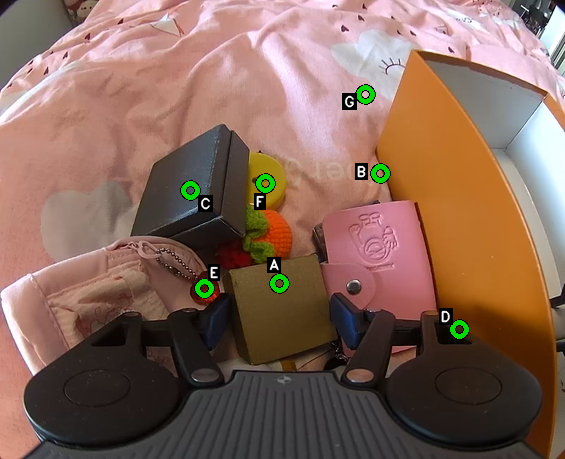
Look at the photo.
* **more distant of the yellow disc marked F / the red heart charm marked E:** the yellow disc
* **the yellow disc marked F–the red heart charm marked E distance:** 8.6 cm
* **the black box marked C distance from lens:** 13.5 cm
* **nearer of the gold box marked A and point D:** point D
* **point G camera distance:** 22.6 cm
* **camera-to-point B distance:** 21.7 cm
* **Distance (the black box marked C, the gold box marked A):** 6.9 cm
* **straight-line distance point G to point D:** 23.2 cm
